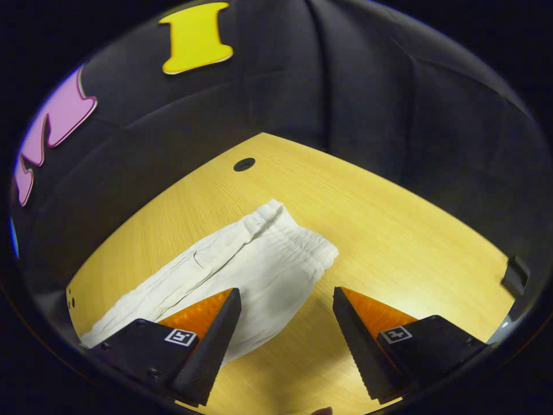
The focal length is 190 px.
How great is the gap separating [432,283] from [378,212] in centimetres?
13.1

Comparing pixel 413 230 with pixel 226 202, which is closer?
pixel 413 230

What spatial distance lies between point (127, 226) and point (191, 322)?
451 mm

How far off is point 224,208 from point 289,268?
178 millimetres

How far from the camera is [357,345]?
0.07 metres

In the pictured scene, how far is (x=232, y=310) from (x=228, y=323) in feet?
0.05

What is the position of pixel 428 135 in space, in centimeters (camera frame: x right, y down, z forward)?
(45.4, -25.2, 37.3)

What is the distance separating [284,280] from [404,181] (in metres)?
0.60

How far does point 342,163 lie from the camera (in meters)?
0.34

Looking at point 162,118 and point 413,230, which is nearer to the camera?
point 413,230

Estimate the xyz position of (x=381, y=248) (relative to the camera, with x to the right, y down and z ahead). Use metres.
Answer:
(0.122, 0.054, 0.187)

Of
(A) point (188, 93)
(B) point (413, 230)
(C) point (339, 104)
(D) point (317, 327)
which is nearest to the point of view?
(D) point (317, 327)

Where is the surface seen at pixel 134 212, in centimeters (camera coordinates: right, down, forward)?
(-40.6, 1.2, 41.3)

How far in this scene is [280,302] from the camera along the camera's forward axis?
0.554 feet

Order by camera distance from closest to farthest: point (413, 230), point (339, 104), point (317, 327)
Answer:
point (317, 327), point (413, 230), point (339, 104)

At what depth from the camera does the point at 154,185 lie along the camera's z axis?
42.5cm

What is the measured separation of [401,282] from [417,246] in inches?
2.26

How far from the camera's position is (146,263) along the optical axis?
0.26 meters

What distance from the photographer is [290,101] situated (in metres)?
0.49

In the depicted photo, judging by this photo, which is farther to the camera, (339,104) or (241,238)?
(339,104)

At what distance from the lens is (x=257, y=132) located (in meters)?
0.55

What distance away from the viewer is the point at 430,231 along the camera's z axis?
17.6cm

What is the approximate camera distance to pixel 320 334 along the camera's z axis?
0.14 metres
